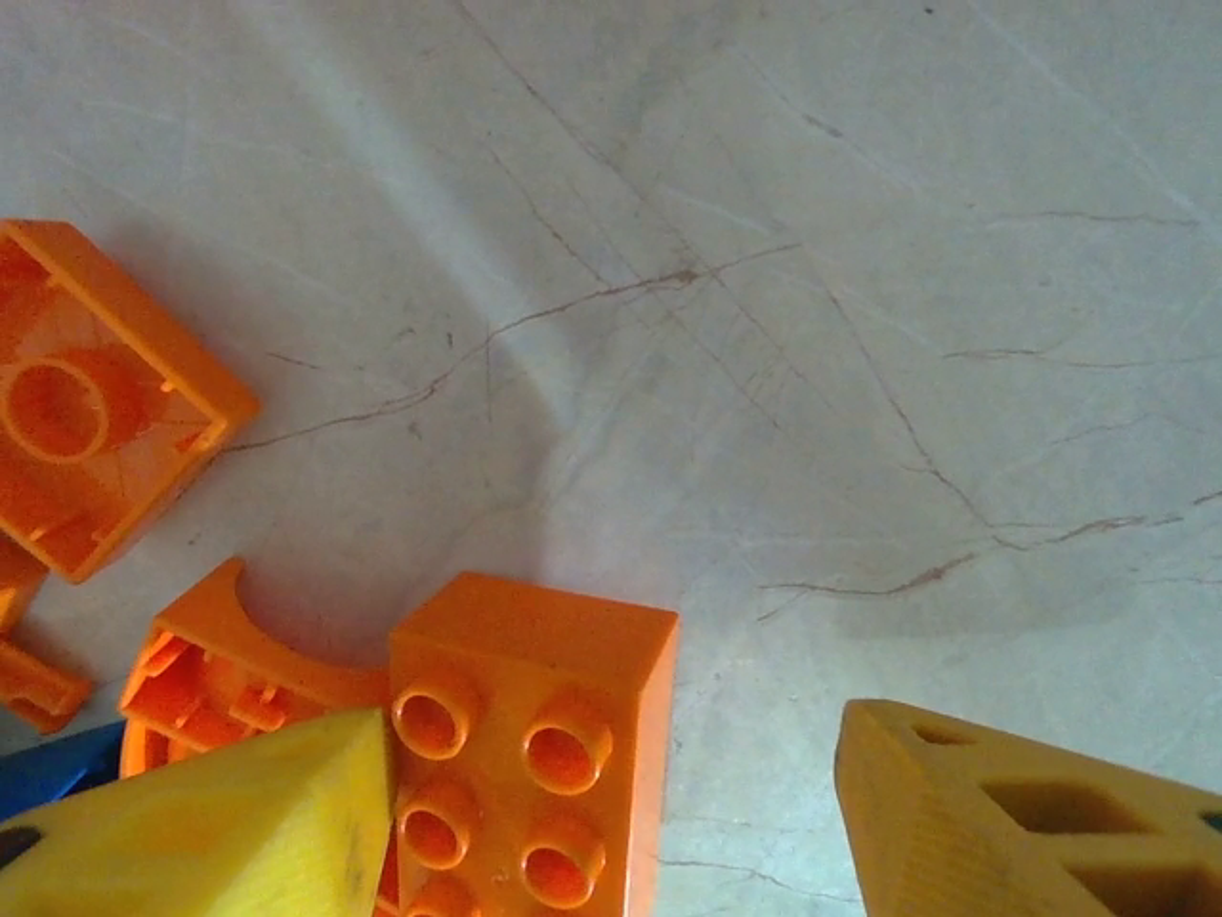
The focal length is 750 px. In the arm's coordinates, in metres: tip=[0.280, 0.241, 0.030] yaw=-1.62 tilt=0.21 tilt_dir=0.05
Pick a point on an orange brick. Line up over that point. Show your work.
Orange brick: pixel (547, 707)
Going straight down, the gripper lands at: (614, 744)
Gap right in the image ≈ -0.007 m
Gap up in the image ≈ 0.008 m
Image right, in the arm's axes = (cos(yaw), sin(yaw)) = (cos(-1.62), sin(-1.62)) = (-0.049, -0.999)
Image up, in the arm's axes = (-sin(yaw), cos(yaw)) = (0.999, -0.049)
Move = gap right × image right + gap up × image up = -0.007 × (-0.049, -0.999) + 0.008 × (0.999, -0.049) = (0.008, 0.007) m
New position = tip + move = (0.280, 0.241) + (0.008, 0.007) = (0.288, 0.248) m
Distance to move = √(0.008² + 0.007²) = 0.011 m
Lined up to begin with (within 0.02 m)? 0.011 < 0.02, so yes
